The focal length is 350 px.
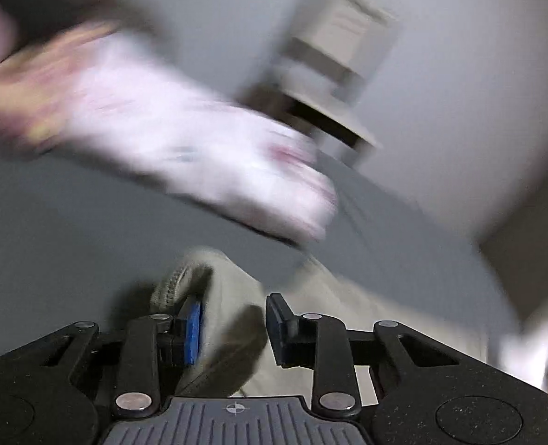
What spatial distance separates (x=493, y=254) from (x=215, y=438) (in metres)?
2.862

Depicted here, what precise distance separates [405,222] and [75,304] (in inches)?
20.20

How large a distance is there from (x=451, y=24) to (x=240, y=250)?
188.2 cm

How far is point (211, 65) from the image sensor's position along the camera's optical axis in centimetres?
148.2

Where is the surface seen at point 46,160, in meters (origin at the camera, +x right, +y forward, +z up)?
(-0.161, 0.206, 0.044)

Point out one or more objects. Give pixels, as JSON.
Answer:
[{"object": "raised olive strap", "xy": [231, 286]}]

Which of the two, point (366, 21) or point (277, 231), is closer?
point (277, 231)

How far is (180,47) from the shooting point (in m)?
1.400

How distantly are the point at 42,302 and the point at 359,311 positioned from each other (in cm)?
24.2

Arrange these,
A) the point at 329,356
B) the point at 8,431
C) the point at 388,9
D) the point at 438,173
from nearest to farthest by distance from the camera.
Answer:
the point at 8,431 → the point at 329,356 → the point at 388,9 → the point at 438,173

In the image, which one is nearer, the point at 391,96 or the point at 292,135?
the point at 292,135

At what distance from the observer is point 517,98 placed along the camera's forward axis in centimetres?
176.4

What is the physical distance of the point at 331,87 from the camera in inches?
62.23

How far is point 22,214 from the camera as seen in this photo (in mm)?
167

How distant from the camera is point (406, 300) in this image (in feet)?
1.182

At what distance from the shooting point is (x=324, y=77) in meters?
1.546

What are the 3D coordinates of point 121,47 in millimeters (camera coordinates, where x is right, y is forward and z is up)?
(-140, 275, 166)

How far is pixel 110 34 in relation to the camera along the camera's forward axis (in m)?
0.273
